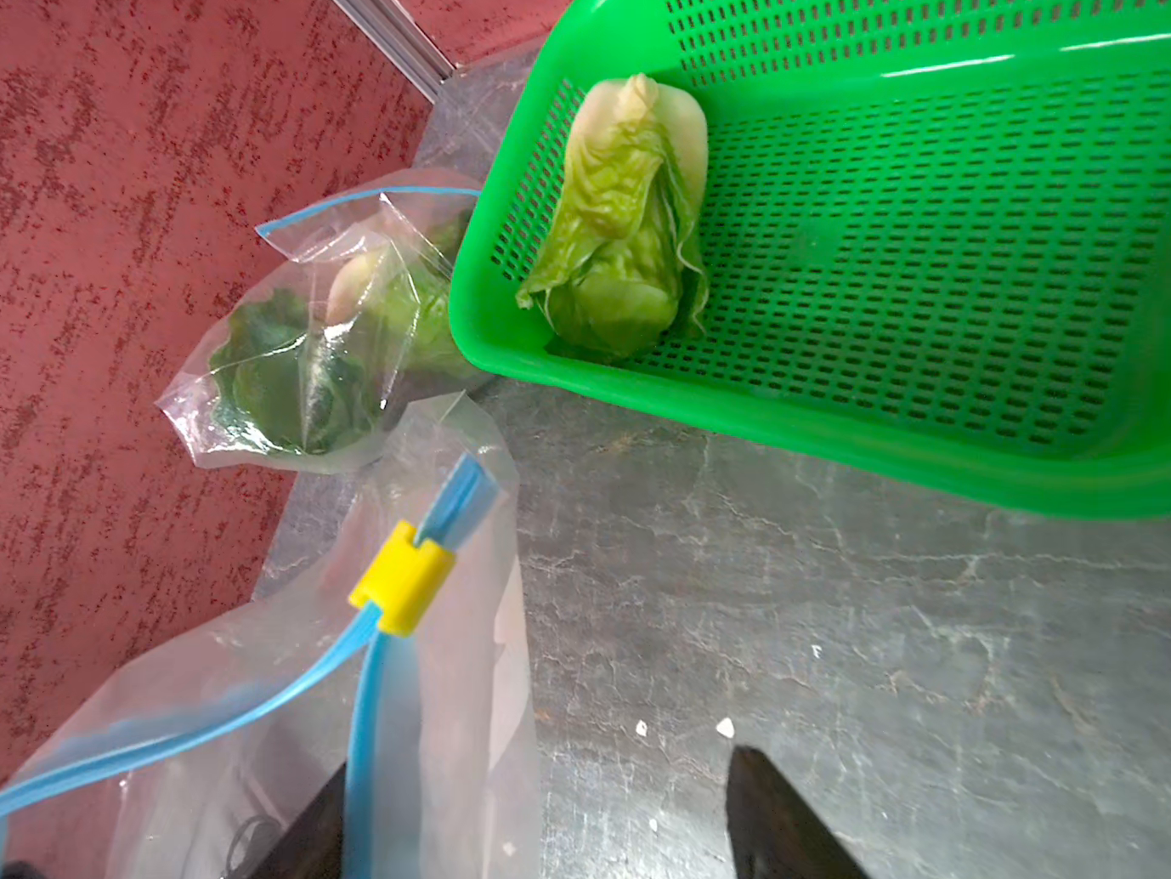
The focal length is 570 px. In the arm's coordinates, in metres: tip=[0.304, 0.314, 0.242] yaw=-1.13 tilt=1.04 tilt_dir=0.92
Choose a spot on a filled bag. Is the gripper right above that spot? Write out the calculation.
Filled bag: pixel (312, 361)
Going straight down, the gripper lands at: (855, 753)
Gap right in the image ≈ -0.259 m
Gap up in the image ≈ 0.216 m
Image right, in the arm's axes = (cos(yaw), sin(yaw)) = (cos(-1.13), sin(-1.13)) = (0.427, -0.904)
Image up, in the arm's axes = (-sin(yaw), cos(yaw)) = (0.904, 0.427)
Move = gap right × image right + gap up × image up = -0.259 × (0.427, -0.904) + 0.216 × (0.904, 0.427) = (0.085, 0.326) m
New position = tip + move = (0.304, 0.314) + (0.085, 0.326) = (0.389, 0.640) m
Length of the move = √(0.085² + 0.326²) = 0.337 m
Lined up (within 0.02 m)? 0.337 ≥ 0.02, so no
